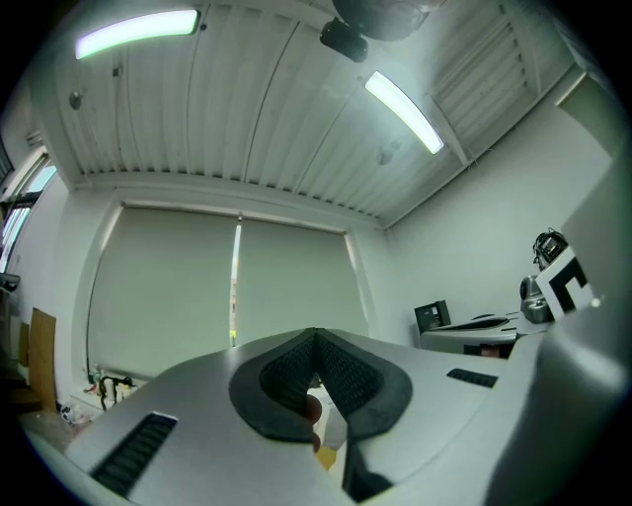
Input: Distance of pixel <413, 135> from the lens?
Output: 129.6 cm.
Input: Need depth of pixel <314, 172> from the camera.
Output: 173.1 cm.
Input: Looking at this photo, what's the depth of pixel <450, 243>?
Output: 181.9 cm.
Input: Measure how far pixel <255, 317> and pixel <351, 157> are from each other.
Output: 206.8 cm.
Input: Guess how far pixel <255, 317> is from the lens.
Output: 135.2 cm.
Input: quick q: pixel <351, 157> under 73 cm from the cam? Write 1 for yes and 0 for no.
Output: 0
